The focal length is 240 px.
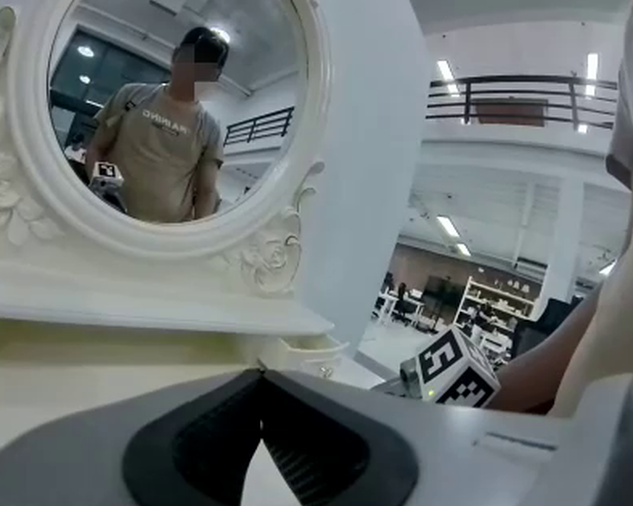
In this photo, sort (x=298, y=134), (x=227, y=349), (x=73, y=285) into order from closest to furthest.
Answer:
(x=73, y=285)
(x=227, y=349)
(x=298, y=134)

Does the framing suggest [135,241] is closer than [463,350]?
No

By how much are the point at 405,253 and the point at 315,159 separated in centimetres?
569.6

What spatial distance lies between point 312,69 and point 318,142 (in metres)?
0.169

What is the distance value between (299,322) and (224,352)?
0.153 meters

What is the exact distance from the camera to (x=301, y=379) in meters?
0.096

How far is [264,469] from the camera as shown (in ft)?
0.653

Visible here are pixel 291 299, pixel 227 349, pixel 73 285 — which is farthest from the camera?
pixel 291 299

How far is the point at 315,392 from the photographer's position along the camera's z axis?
83 millimetres

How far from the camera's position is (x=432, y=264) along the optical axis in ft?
18.363

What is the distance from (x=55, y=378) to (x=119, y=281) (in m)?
0.164

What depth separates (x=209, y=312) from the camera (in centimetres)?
33.1

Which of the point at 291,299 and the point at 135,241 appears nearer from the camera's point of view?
the point at 135,241

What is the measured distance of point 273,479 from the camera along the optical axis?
19.1cm

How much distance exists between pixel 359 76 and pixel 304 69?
0.707 feet

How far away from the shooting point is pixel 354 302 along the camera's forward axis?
89.0 centimetres

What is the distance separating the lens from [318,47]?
1.476ft

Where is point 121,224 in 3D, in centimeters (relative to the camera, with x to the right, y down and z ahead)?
(-26.5, -4.2, 26.3)

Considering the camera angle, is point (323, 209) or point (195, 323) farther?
point (323, 209)

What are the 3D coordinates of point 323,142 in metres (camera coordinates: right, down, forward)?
(0.023, -0.260, 0.548)

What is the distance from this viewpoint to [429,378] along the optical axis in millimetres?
240

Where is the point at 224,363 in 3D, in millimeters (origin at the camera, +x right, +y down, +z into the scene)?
(-150, 190, 365)

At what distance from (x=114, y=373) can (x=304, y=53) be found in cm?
69.4
